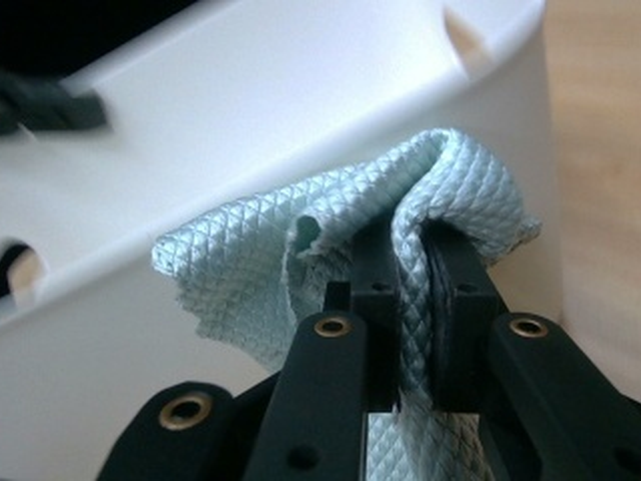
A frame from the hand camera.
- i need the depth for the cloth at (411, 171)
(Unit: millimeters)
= 94
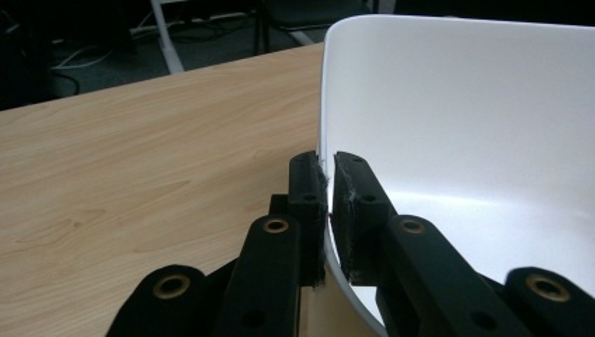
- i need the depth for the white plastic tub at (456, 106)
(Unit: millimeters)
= 238
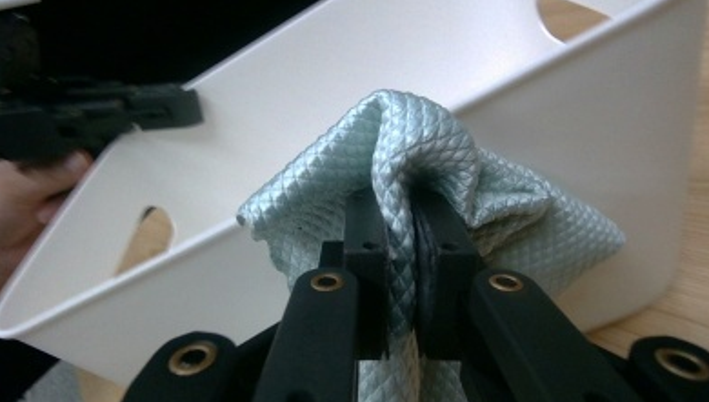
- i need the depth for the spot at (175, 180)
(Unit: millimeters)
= 282
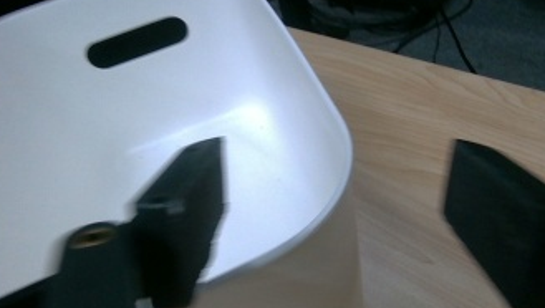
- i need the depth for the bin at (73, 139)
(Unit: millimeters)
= 301
